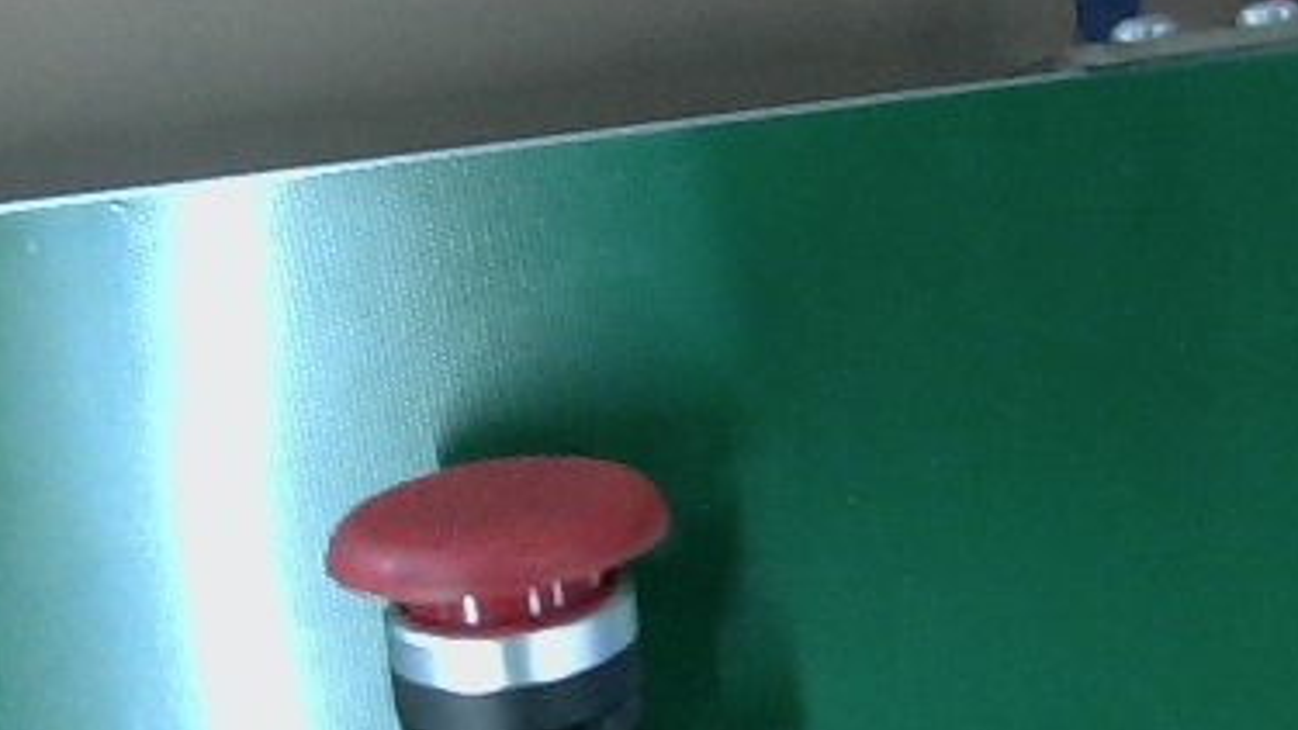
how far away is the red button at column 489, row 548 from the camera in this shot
180 millimetres
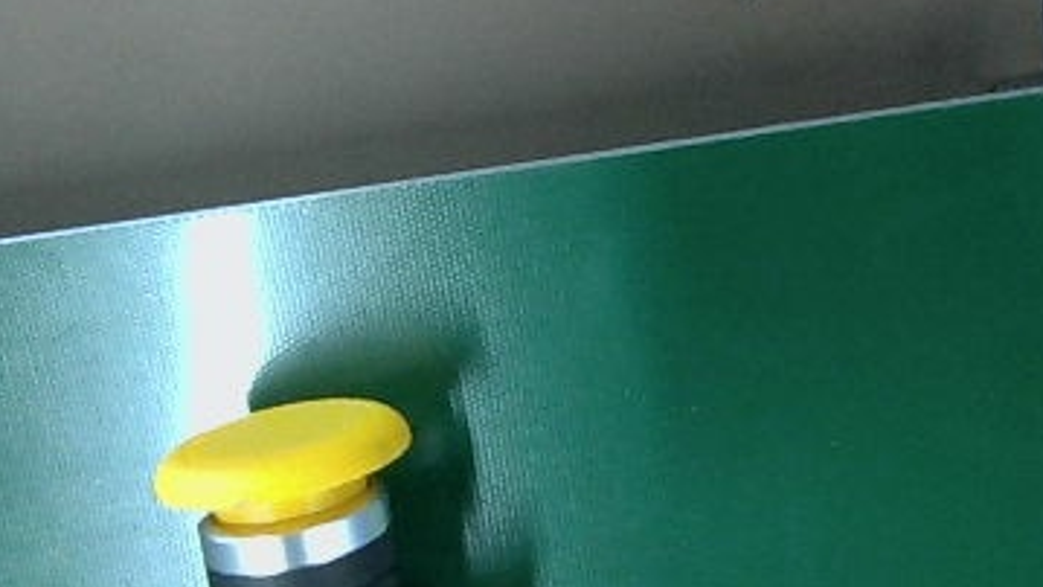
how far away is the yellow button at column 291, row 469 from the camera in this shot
204 millimetres
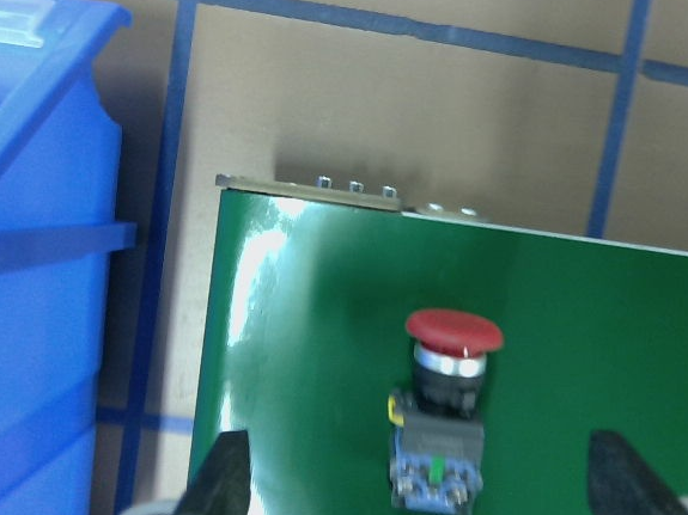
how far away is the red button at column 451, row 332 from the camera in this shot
232 millimetres
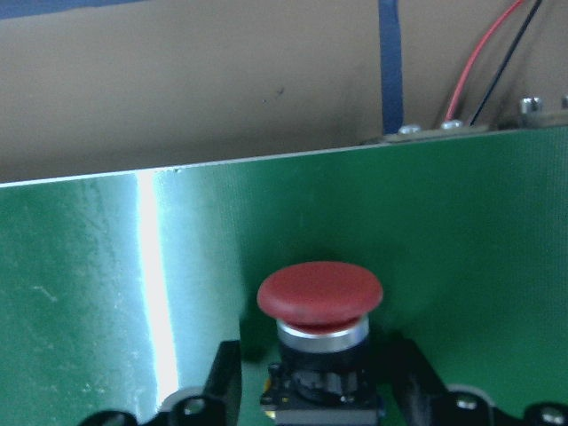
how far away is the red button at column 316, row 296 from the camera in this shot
130 millimetres
